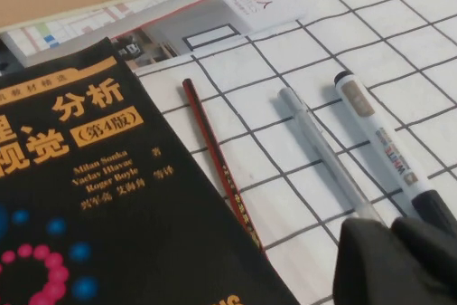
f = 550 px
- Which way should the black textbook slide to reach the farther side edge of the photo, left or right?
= right
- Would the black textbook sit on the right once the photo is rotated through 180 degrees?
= yes
